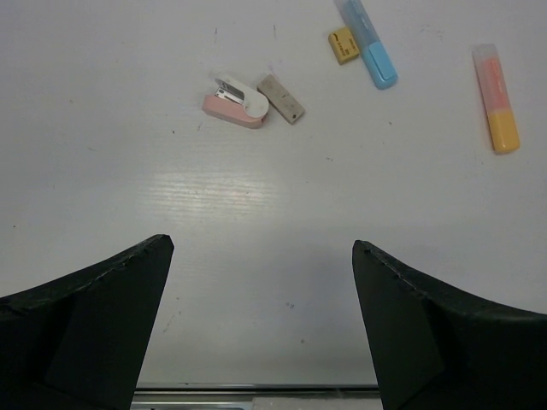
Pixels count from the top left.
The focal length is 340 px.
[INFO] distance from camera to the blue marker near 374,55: 348 mm
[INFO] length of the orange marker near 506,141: 121 mm
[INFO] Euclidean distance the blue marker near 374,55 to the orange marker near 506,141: 164 mm
